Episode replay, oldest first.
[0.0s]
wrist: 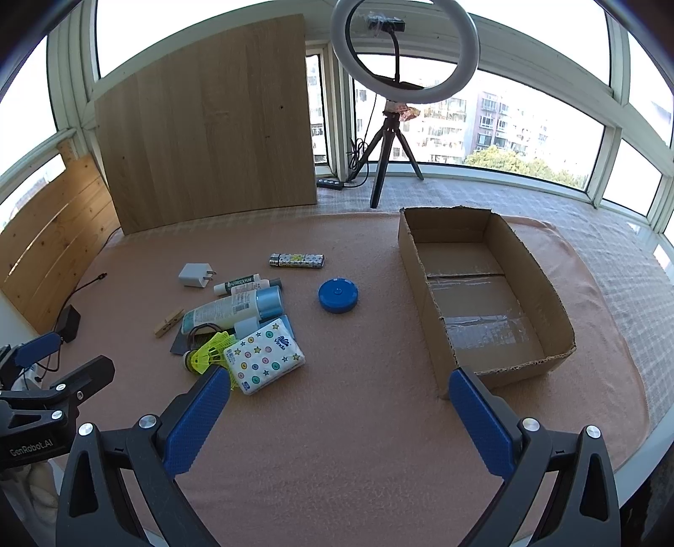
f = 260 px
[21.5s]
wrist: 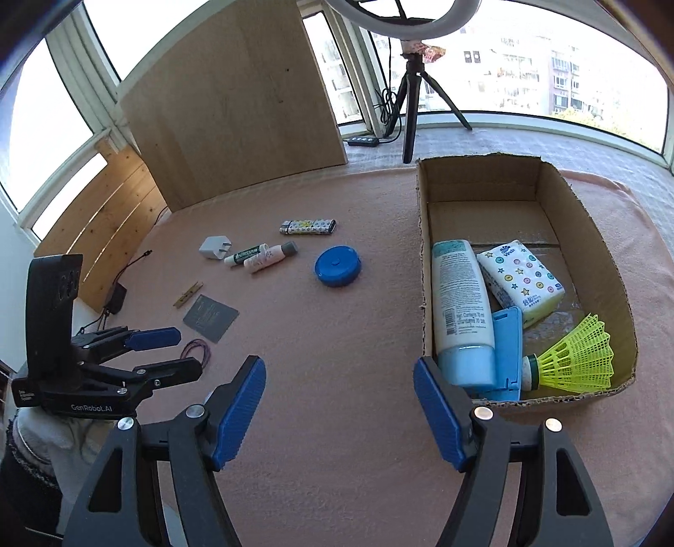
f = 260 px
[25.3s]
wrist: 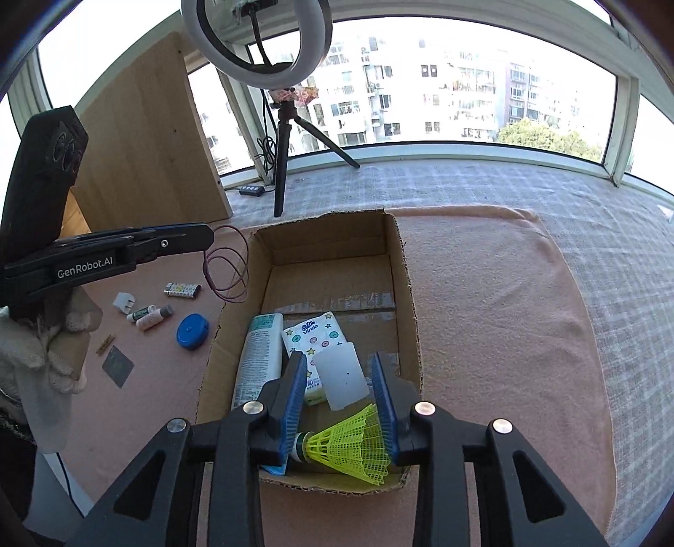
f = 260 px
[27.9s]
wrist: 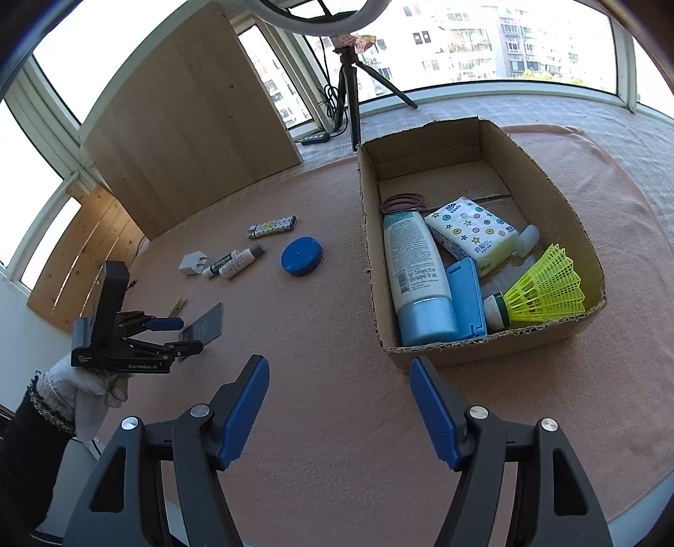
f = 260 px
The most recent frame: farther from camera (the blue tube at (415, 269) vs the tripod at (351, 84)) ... the tripod
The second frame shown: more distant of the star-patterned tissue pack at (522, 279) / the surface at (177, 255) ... the surface at (177, 255)
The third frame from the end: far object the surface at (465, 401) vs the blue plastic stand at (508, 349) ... the blue plastic stand at (508, 349)
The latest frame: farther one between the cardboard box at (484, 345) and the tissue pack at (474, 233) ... the tissue pack
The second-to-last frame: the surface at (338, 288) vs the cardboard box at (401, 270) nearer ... the cardboard box at (401, 270)
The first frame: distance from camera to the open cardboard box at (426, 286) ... 26 cm
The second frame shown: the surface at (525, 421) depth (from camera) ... 14 cm
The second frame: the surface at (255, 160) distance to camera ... 47 cm
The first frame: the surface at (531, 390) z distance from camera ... 23 cm
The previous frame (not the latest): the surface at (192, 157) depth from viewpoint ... 37 cm
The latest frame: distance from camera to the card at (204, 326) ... 32 cm
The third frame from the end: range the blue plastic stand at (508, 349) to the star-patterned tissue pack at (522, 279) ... 6 cm
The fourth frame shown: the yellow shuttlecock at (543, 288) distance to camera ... 13 cm
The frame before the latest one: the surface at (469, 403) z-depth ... 20 cm
